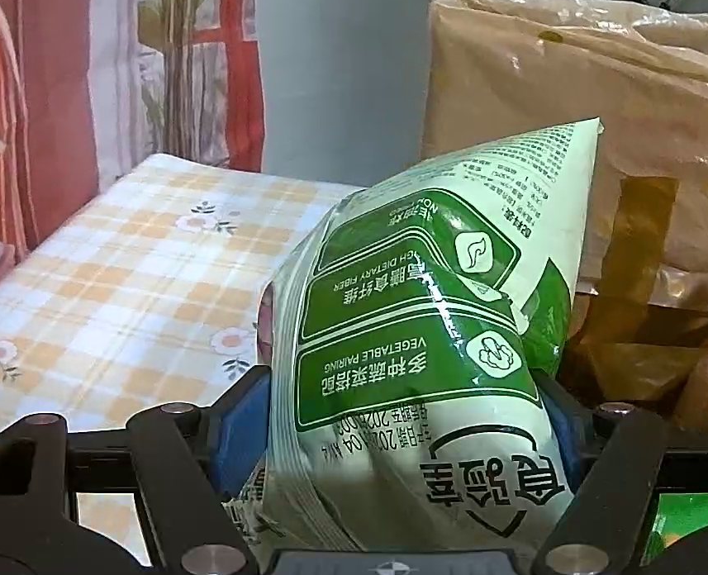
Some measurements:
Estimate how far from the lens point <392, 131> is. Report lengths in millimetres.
I'd estimate 1502 mm.
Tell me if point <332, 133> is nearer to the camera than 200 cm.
Yes.
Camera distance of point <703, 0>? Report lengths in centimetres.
I'd say 129 cm.
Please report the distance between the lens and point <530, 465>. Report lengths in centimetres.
11 cm or so.
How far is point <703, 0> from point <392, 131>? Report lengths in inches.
Best guess: 36 in.
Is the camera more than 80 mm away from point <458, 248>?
Yes.
